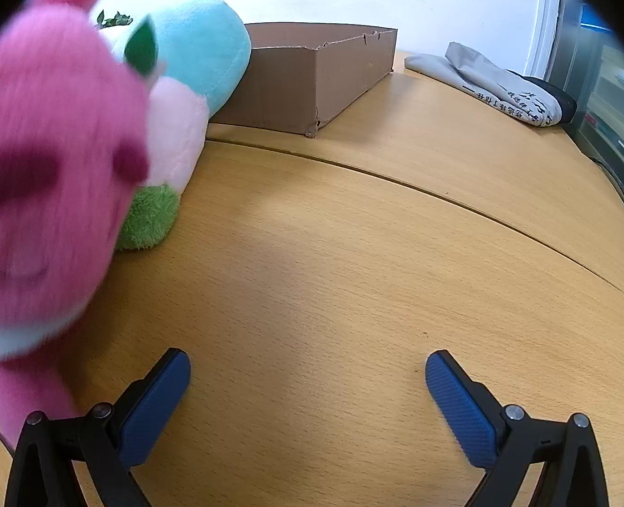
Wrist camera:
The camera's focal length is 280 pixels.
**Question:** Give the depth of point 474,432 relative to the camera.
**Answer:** Point 474,432 sits about 6.2 cm away.

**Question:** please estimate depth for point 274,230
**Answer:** 16.5 cm.

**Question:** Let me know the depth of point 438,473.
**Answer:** The depth is 8.2 cm.

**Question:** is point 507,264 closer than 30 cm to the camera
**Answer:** yes

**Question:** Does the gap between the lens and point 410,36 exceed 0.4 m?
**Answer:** yes

